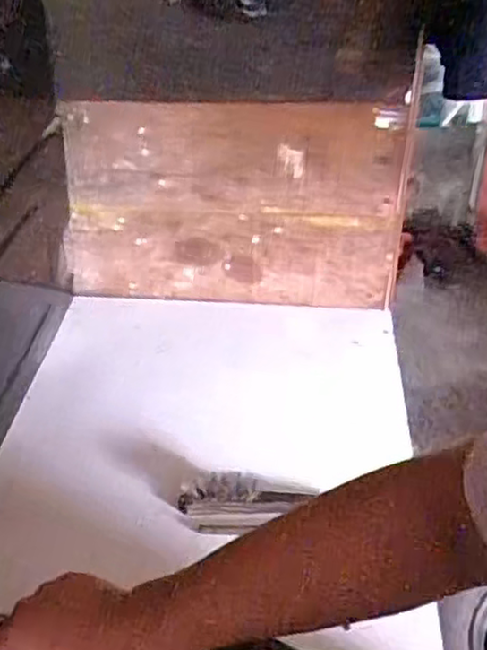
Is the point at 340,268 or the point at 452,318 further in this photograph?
the point at 452,318

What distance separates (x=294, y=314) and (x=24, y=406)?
46.5 centimetres

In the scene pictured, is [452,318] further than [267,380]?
Yes

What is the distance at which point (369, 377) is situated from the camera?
1186 mm

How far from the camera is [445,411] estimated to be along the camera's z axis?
183.2 centimetres

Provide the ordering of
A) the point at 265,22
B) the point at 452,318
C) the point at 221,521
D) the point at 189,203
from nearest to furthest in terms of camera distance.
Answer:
the point at 221,521 < the point at 265,22 < the point at 189,203 < the point at 452,318

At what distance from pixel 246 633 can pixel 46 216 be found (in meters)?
0.87

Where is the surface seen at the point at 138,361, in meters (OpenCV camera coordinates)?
(-0.175, 0.061, 1.156)

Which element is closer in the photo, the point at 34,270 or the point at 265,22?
the point at 265,22

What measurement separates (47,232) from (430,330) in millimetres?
1306

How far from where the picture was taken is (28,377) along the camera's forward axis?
3.514ft

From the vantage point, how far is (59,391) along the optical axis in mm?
1092

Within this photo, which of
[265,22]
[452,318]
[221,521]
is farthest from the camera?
[452,318]

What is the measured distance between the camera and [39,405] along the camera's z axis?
105.9 centimetres

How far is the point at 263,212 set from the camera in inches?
44.27

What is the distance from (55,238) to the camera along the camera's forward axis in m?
1.18

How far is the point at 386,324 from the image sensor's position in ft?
3.90

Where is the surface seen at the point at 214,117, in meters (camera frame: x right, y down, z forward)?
(-0.044, -0.305, 1.040)

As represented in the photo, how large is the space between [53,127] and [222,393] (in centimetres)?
50.1

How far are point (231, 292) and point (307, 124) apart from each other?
1.033ft

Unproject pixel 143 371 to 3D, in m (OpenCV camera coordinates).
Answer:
(-0.166, 0.078, 1.154)

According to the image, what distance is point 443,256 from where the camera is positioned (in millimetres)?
2304

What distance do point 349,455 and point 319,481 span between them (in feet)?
0.22
